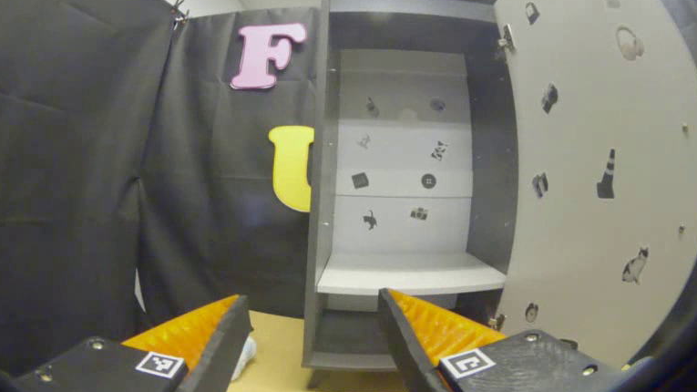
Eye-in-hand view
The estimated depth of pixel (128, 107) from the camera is 0.846 metres.
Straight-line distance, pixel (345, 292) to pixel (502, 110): 0.534 metres.
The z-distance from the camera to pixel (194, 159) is 0.975 metres.
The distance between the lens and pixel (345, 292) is 0.513 metres.
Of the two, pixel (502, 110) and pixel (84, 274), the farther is pixel (84, 274).
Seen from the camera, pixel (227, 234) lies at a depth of 0.980 metres.
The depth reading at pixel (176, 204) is 0.964 metres.
